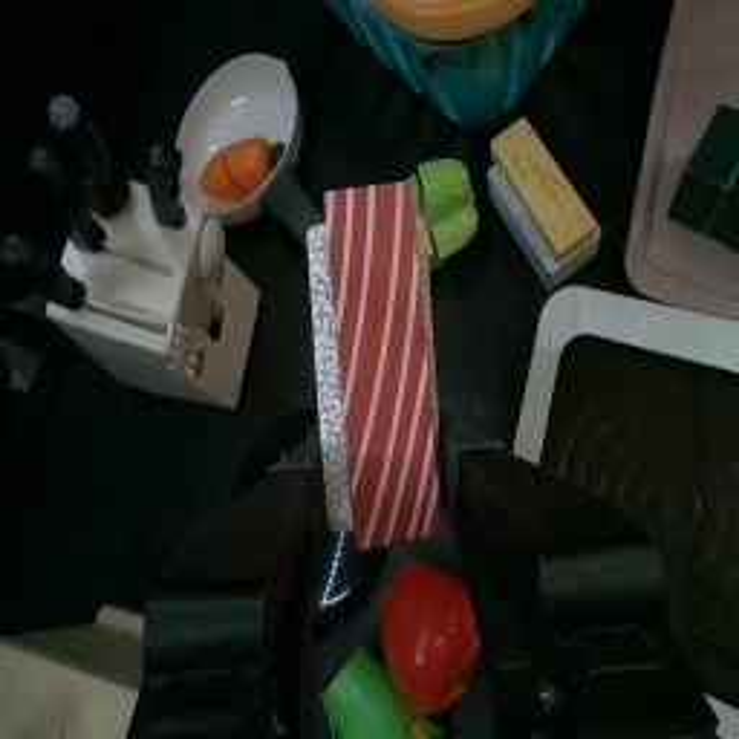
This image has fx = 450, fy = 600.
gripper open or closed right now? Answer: It's closed on an object, with the jaws held apart by it.
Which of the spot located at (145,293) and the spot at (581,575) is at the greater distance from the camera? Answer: The spot located at (145,293).
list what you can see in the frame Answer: Toy sushi pieces, knife block, small white pan, orange toy carrot piece, green and red toy veggies, teal container, trays, dark green block, gripper jaws
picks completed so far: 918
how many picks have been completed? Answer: 918 picks have been completed so far.
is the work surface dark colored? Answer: Yes, it's black.
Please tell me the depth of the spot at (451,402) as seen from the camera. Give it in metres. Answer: Approx. 0.292 m.
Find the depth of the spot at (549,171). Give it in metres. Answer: Approx. 0.270 m.
